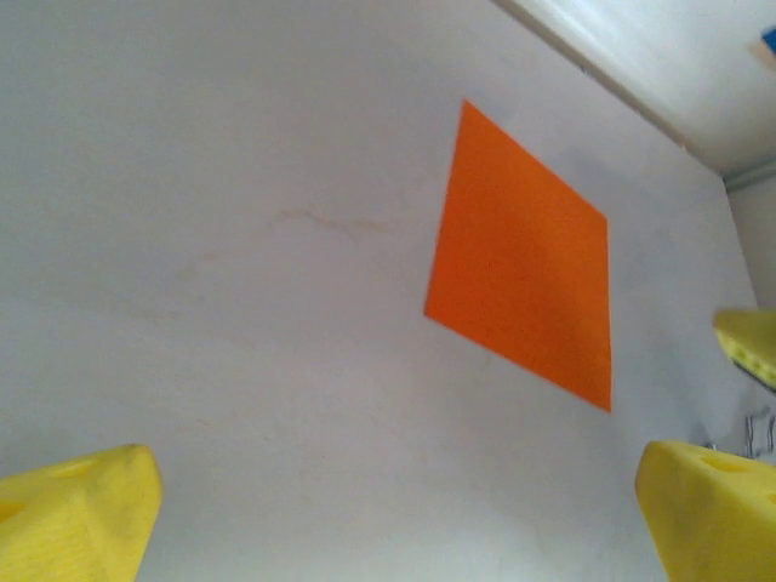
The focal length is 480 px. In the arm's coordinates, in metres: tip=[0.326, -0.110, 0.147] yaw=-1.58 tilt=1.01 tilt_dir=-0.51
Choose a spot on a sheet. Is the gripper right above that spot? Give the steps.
Sheet: pixel (528, 273)
Going straight down, the gripper lands at: (199, 478)
Offset right in the picture ≈ 0.223 m
Offset up in the picture ≈ 0.147 m
Picture right, in the arm's axes = (cos(yaw), sin(yaw)) = (cos(-1.58), sin(-1.58)) = (-0.009, -1.000)
Picture up, in the arm's axes = (-sin(yaw), cos(yaw)) = (1.000, -0.009)
Move = offset right × picture right + offset up × picture up = 0.223 × (-0.009, -1.000) + 0.147 × (1.000, -0.009) = (0.145, -0.224) m
Target = tip + move = (0.326, -0.110) + (0.145, -0.224) = (0.471, -0.334) m
Length of the move = √(0.145² + (-0.224)²) = 0.267 m
Lined up (within 0.02 m)? 0.267 ≥ 0.02, so no
